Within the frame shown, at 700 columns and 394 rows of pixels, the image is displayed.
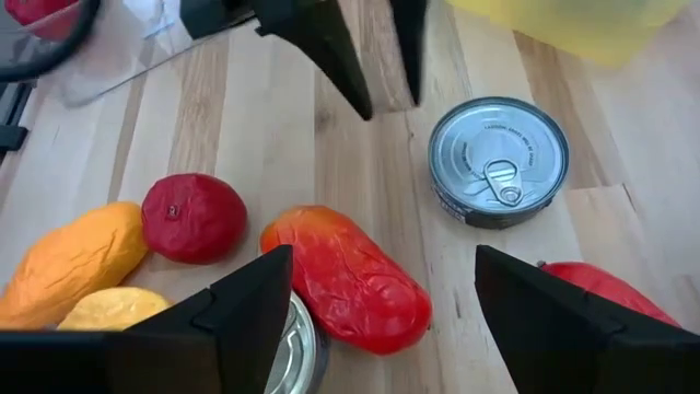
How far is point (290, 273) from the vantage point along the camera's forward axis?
0.10 metres

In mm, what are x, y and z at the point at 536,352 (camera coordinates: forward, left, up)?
(76, -40, -33)

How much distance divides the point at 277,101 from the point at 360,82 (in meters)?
0.13

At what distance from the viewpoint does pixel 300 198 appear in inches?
10.87

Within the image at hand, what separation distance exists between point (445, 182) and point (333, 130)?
0.366 ft

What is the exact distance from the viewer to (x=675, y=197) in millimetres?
228

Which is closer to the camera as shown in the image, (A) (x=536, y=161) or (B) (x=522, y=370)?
(B) (x=522, y=370)

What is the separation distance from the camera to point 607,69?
0.27 metres

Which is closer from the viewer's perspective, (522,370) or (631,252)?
(522,370)

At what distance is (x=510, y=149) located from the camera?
0.22 meters

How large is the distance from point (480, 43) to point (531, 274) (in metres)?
0.28

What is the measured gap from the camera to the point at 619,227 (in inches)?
8.93

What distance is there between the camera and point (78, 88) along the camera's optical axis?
373 millimetres

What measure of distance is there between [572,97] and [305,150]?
8.28 inches

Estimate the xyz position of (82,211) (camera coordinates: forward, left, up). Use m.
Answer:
(0.309, 0.235, -0.011)

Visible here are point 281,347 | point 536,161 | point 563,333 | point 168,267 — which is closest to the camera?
point 563,333

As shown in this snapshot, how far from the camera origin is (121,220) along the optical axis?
251 millimetres
